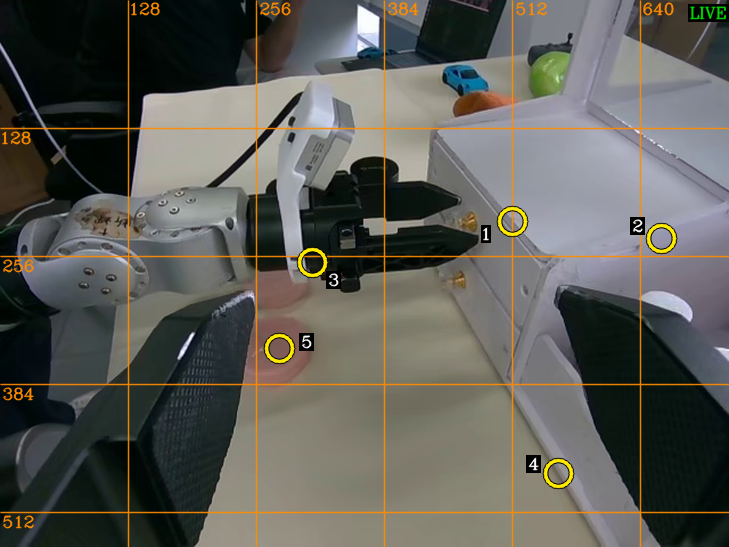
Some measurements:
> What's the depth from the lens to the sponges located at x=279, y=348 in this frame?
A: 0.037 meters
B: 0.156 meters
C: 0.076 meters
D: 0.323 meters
D
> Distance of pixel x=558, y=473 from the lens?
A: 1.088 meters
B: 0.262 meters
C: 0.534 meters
B
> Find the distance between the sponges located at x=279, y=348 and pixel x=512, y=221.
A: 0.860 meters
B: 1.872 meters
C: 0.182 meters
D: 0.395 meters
C
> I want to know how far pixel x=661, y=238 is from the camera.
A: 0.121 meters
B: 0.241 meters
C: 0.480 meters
B
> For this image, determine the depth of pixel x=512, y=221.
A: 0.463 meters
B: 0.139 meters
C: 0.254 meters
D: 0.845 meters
C
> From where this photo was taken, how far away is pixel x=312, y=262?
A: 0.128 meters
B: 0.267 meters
B
